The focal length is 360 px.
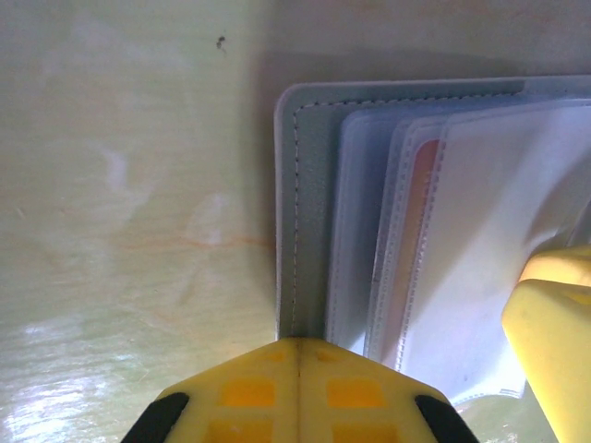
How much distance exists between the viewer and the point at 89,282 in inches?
2.83

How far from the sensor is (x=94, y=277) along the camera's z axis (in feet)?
0.235

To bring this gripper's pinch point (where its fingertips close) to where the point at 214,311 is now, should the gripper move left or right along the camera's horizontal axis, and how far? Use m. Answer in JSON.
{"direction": "left", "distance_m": 0.020}

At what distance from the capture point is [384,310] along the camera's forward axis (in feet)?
0.288

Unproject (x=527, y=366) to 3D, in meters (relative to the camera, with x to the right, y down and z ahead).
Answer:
(0.055, 0.035, 0.086)

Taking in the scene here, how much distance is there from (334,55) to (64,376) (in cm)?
8.8

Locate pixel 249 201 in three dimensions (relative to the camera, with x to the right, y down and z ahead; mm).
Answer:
(-9, -4, 76)

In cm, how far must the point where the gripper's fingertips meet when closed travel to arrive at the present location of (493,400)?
10.3

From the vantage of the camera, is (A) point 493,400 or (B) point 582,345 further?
(A) point 493,400

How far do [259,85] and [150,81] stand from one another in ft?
0.062

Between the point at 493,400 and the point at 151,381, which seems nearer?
the point at 151,381

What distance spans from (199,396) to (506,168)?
0.258 ft

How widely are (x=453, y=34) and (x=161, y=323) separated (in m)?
0.088

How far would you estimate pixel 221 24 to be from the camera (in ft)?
0.198

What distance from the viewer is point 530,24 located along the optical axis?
7.9 cm

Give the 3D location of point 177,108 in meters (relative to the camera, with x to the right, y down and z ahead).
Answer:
(-0.021, -0.020, 0.064)

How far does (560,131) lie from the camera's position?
8.1 cm

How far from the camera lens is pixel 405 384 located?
68mm

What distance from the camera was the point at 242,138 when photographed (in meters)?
0.070

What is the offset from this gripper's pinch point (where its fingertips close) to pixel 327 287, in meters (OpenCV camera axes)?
(0.006, -0.015, -0.012)

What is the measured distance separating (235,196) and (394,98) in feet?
0.124

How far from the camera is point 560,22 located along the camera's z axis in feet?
0.265

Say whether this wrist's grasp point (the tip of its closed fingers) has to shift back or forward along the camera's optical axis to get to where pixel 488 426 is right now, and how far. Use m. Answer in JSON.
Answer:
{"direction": "forward", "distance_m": 0.059}

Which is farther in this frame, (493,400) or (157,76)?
(493,400)

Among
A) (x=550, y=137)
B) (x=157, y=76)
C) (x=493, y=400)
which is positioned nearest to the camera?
(x=157, y=76)

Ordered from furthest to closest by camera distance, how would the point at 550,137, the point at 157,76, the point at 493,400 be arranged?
1. the point at 493,400
2. the point at 550,137
3. the point at 157,76
